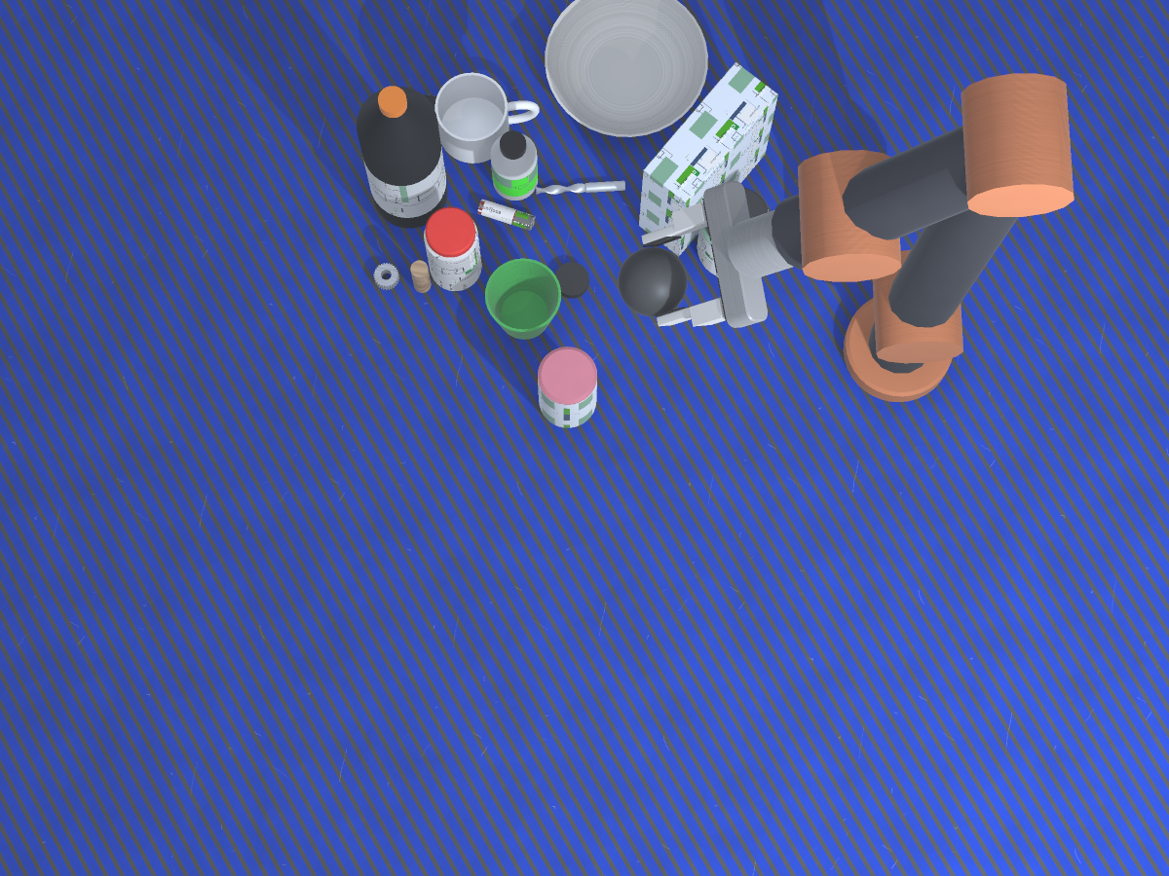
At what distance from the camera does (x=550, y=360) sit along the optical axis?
286.4cm

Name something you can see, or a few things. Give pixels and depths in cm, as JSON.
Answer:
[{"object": "cap", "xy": [573, 279], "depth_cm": 299.8}, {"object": "cup", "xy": [523, 297], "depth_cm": 300.3}]

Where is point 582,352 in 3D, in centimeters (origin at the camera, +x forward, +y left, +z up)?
(286.7, 0.3, 9.4)

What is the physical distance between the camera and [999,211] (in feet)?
7.611

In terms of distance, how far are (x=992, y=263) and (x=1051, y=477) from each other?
261 mm

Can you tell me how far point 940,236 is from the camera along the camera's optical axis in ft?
8.214

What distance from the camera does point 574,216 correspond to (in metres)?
3.029

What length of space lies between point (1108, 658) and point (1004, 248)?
0.490 m

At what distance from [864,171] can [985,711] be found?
754 mm

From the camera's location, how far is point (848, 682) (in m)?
2.909

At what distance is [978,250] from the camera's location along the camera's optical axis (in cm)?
248.8

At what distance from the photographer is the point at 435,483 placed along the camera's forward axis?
295.8 cm

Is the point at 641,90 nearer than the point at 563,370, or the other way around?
the point at 563,370

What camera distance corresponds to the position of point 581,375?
9.386 ft

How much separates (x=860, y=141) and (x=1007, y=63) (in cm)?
20.2

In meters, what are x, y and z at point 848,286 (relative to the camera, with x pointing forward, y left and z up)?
(3.012, -0.307, 0.176)
